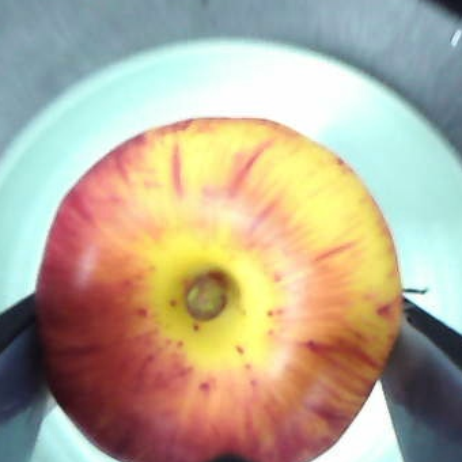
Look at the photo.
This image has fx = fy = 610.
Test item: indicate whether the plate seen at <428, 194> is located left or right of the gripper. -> For the plate seen at <428, 194>, it's right.
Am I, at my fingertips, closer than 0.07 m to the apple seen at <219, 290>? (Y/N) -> Y
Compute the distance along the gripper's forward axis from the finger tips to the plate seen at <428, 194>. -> The plate seen at <428, 194> is 9.8 cm ahead.
